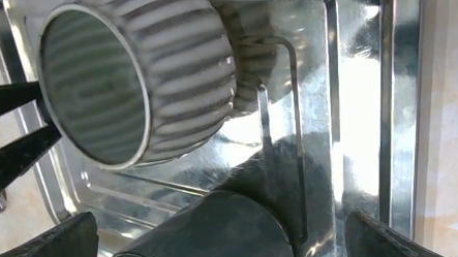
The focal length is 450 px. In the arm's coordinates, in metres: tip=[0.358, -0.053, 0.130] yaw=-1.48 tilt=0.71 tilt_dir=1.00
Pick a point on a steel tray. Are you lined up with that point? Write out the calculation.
Steel tray: at (315, 153)
Where the gripper would land if lowered straight down: (345, 120)
Error right in the picture ≈ -0.015 m
Error up in the picture ≈ -0.024 m
Picture right, in the arm's axes = (cos(yaw), sin(yaw)) = (cos(-1.48), sin(-1.48)) = (0.091, -0.996)
Picture up, in the arm's axes = (-sin(yaw), cos(yaw)) = (0.996, 0.091)
Move = error right · picture right + error up · picture up = -0.015 · (0.091, -0.996) + (-0.024) · (0.996, 0.091) = (-0.025, 0.013) m
Goal = tip + move = (0.358, -0.053) + (-0.025, 0.013) = (0.333, -0.040) m
Distance to move = √((-0.025)² + 0.013²) = 0.028 m
Lined up (within 0.02 m)? 0.028 ≥ 0.02, so no
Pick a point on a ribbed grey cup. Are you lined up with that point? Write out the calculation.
Ribbed grey cup: at (136, 50)
Where the gripper would land if lowered straight down: (345, 120)
Error right in the picture ≈ -0.075 m
Error up in the picture ≈ 0.040 m
Picture right, in the arm's axes = (cos(yaw), sin(yaw)) = (cos(-1.48), sin(-1.48)) = (0.091, -0.996)
Picture up, in the arm's axes = (-sin(yaw), cos(yaw)) = (0.996, 0.091)
Move = error right · picture right + error up · picture up = -0.075 · (0.091, -0.996) + 0.040 · (0.996, 0.091) = (0.033, 0.078) m
Goal = tip + move = (0.358, -0.053) + (0.033, 0.078) = (0.391, 0.025) m
Distance to move = √(0.033² + 0.078²) = 0.085 m
Lined up (within 0.02 m)? 0.085 ≥ 0.02, so no
